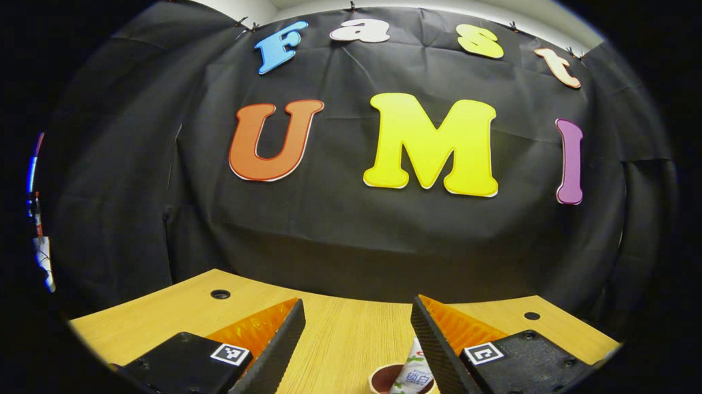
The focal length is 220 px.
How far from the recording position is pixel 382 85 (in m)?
0.542

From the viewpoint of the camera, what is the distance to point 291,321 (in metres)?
0.105

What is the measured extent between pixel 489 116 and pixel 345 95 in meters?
0.413

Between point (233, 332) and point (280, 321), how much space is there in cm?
3.0

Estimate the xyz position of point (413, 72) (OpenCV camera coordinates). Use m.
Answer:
(0.176, -0.423, 0.530)

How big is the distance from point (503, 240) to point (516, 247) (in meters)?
0.053

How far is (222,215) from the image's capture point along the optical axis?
1.817ft

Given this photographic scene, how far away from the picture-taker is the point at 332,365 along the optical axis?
0.771 ft

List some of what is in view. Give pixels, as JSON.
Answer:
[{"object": "white toothpaste tube", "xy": [411, 375]}]

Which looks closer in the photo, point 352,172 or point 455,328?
point 455,328

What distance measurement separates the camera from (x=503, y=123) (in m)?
0.475

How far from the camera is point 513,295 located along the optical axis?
43.7cm

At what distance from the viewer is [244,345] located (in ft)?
0.230

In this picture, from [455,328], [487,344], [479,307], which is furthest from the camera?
[479,307]

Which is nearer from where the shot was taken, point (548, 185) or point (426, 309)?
point (426, 309)

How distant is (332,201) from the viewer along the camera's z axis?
20.52 inches

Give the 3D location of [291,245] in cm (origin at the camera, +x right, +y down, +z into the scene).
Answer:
(-15.1, 13.5, 52.1)

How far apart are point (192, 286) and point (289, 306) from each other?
18.78 inches
